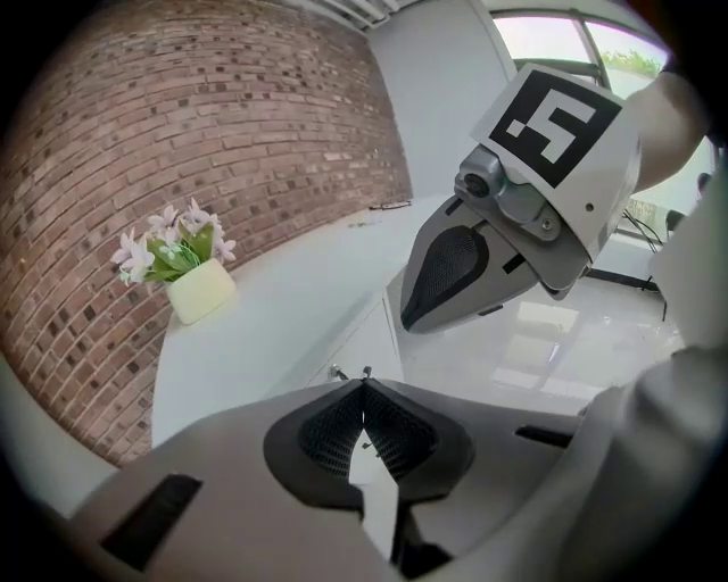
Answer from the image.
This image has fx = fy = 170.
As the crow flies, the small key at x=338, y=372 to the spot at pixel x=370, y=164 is 135 centimetres.
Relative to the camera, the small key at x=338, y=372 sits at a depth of 23 centimetres.
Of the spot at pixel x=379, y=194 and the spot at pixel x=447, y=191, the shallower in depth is the spot at pixel x=379, y=194.
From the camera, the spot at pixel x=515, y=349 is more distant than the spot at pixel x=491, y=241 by 68 centimetres.
